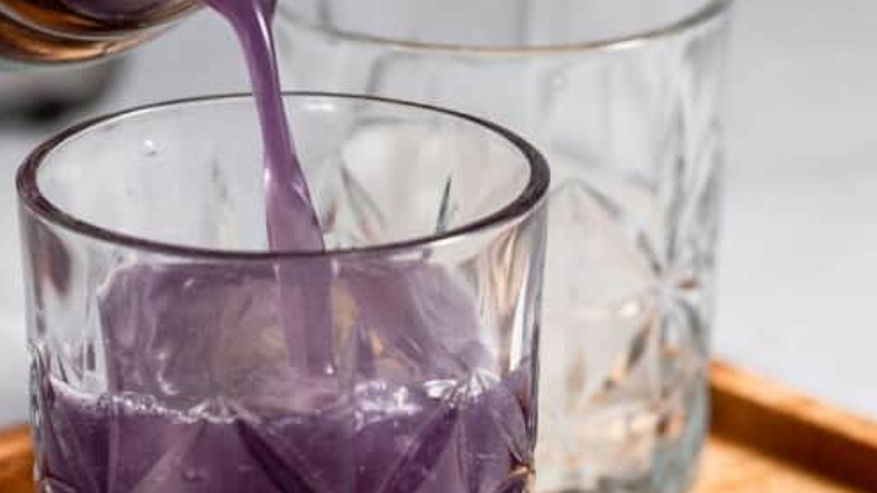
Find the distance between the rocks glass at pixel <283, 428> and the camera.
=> Estimated at 70.1 cm.
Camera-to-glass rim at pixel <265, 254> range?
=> Approximately 68.8 cm.
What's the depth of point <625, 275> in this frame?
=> The depth is 82.5 cm.
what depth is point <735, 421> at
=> 86.5 cm, roughly.
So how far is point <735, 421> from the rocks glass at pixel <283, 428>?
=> About 18.5 cm.
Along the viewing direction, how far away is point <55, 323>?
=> Looks like 72.4 cm.
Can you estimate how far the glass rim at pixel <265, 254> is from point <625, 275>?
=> approx 15.1 cm
